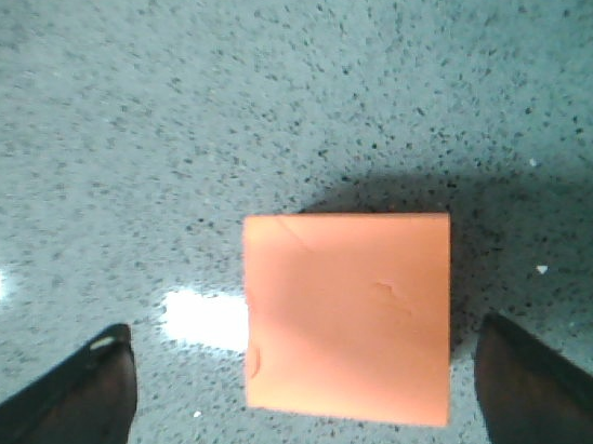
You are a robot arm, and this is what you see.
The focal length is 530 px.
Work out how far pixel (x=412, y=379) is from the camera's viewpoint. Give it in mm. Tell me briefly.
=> In this image, the depth of pixel (x=412, y=379) is roughly 151 mm.
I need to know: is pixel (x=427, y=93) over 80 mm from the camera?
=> Yes
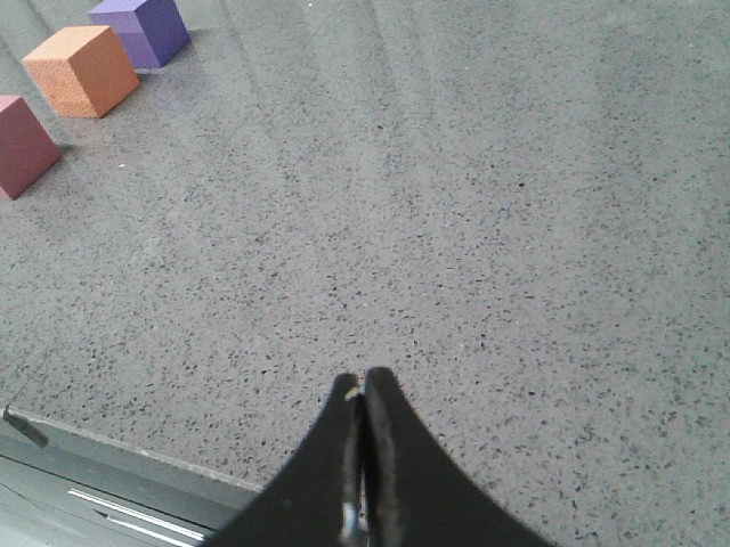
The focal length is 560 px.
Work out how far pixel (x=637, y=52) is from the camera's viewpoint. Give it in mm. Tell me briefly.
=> In this image, the depth of pixel (x=637, y=52) is roughly 423 mm.
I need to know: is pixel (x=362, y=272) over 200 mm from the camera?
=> Yes
